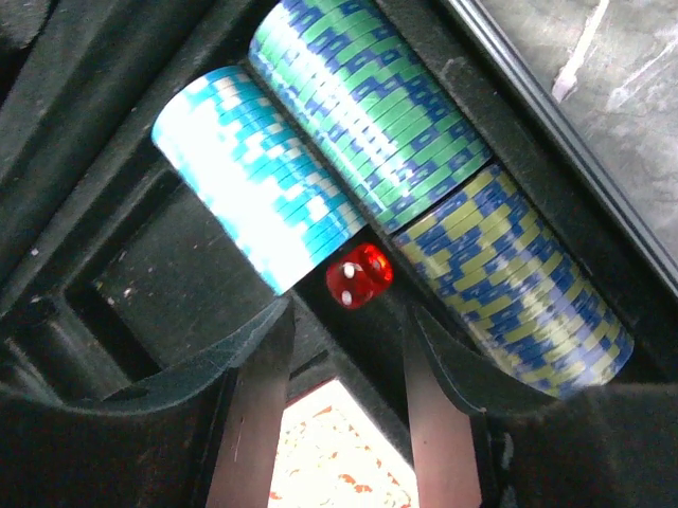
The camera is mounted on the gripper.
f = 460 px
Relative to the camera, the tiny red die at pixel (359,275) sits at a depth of 0.162 m.
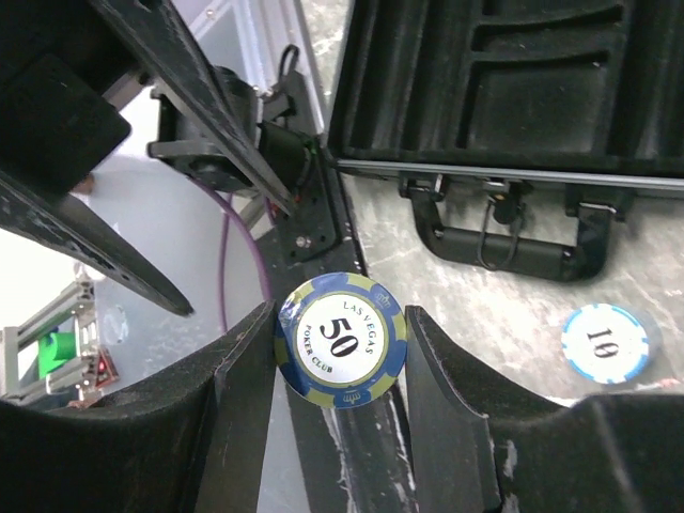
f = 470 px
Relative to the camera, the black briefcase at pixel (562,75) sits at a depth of 0.314 m.
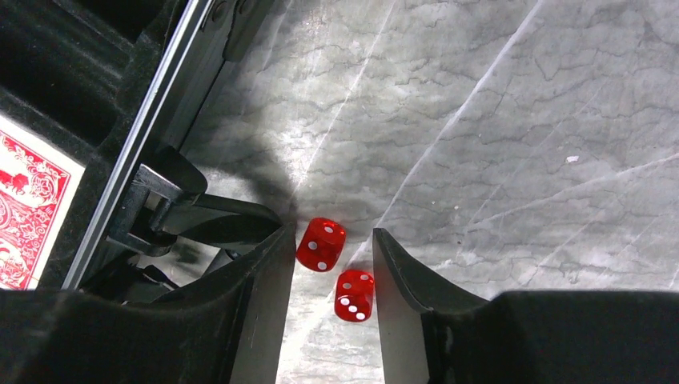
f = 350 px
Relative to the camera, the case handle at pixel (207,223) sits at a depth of 0.127 m.
